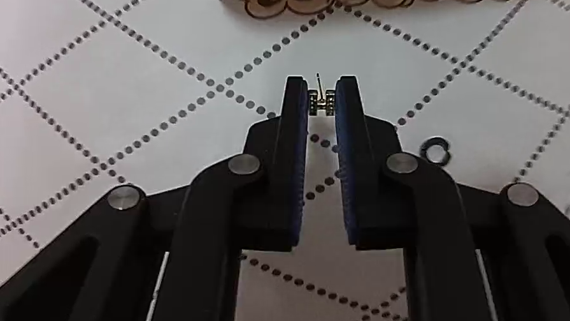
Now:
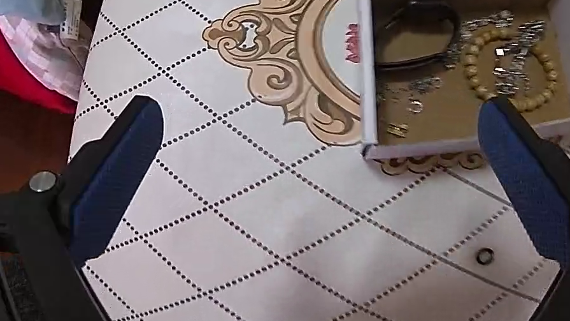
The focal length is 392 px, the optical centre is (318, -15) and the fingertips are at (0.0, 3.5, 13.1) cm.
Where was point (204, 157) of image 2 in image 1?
[15, 18]
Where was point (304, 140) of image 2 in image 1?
out of view
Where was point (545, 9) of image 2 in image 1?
out of view
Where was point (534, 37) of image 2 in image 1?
out of view
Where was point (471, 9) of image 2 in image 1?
out of view
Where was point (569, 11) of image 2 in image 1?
out of view
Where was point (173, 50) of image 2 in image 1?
out of view
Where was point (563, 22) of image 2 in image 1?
out of view
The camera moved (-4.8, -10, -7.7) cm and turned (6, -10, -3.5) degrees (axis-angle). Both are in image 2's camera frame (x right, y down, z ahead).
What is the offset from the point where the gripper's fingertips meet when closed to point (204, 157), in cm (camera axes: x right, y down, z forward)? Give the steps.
Match in image 1: (15, 18)
Lens distortion: too large to triangulate
Estimated depth ≈ 25.9 cm
Right of the camera ≈ -8.3 cm
Down from the camera ≈ 12.6 cm
From the fingertips = (right, down, depth) - fingertips = (-8.3, 12.6, 25.9) - (0.0, 3.5, 13.1) = (-8.3, 9.1, 12.8) cm
Between the fingers? no
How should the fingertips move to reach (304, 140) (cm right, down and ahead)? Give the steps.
Match in image 1: out of view, so can't triangulate
Estimated depth ≈ 26.5 cm
Right of the camera ≈ -1.0 cm
Down from the camera ≈ 11.1 cm
From the fingertips = (right, down, depth) - fingertips = (-1.0, 11.1, 26.5) - (0.0, 3.5, 13.1) = (-1.0, 7.6, 13.4) cm
Between the fingers? no
